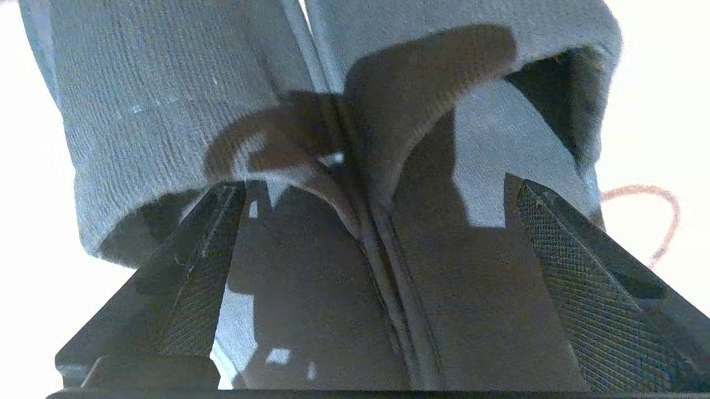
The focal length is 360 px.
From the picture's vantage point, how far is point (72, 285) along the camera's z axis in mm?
154

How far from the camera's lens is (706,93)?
0.15 metres

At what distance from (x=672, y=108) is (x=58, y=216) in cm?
26.5

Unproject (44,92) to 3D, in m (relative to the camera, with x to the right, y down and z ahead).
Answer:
(-0.133, -0.046, 0.153)

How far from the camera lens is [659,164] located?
0.15m

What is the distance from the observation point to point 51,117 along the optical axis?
6.04 inches

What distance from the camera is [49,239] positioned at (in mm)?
154

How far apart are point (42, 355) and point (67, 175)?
0.260 feet

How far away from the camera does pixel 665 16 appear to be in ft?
0.48

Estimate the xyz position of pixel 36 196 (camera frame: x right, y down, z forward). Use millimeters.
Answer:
(-137, -2, 153)

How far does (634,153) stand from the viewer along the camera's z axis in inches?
5.86

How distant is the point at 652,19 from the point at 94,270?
0.26 metres

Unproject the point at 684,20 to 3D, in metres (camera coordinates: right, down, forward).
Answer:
(0.137, -0.075, 0.146)

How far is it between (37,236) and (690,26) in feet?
0.95

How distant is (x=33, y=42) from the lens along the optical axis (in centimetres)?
15.0

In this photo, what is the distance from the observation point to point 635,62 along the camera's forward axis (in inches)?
5.80
